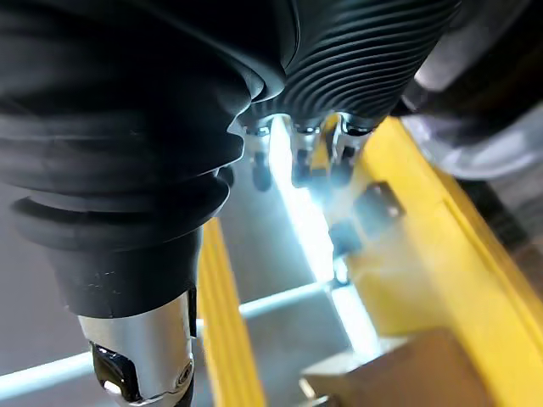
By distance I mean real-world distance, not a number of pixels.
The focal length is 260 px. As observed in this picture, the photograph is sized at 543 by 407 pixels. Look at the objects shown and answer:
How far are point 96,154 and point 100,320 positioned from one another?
5.5cm

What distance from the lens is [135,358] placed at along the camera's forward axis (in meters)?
0.087

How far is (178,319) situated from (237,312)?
37.6 cm

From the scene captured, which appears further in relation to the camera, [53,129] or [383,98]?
[383,98]

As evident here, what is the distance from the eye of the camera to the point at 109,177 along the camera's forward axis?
0.053 meters

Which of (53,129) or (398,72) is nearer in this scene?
(53,129)

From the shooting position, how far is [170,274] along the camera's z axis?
0.254ft

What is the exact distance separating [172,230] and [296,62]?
6.1cm

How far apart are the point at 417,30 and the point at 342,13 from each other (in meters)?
0.023

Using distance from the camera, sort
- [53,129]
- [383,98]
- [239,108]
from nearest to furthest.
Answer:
1. [53,129]
2. [239,108]
3. [383,98]

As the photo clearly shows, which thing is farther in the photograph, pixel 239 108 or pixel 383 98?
pixel 383 98

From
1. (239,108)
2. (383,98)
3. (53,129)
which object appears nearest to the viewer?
(53,129)

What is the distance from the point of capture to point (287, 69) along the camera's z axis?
3.15 inches

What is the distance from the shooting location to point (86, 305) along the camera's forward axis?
0.242 feet

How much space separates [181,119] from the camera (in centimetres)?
5.5

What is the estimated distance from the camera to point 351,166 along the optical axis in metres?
0.166

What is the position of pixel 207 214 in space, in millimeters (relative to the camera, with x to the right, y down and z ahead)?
(-16, 0, 71)

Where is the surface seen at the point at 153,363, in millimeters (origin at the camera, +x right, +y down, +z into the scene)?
(-40, 54, 92)

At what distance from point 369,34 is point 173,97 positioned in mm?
56

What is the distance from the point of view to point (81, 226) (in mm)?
59

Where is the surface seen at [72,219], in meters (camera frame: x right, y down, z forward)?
(-0.044, 0.001, 0.059)

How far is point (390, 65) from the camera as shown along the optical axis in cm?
8.0

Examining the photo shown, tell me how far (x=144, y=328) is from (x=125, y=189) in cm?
5.1
